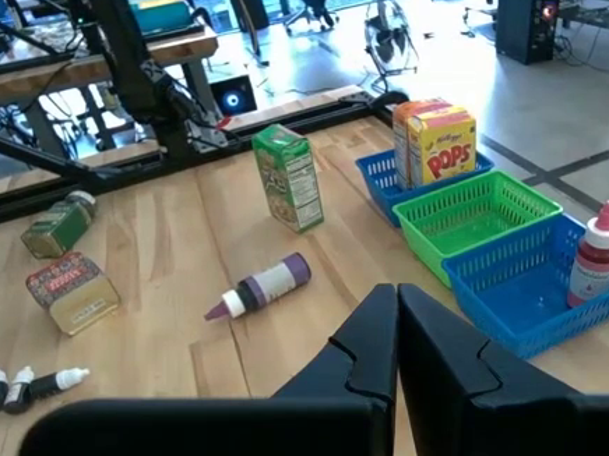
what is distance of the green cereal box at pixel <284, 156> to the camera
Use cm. about 52.9 centimetres
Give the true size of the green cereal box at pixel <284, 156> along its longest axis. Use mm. about 139 millimetres
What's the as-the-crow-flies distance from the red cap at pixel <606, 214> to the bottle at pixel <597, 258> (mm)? about 41 millimetres
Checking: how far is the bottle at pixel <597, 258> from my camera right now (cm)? about 39.1 centimetres
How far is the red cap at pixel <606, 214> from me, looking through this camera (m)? about 0.376 metres
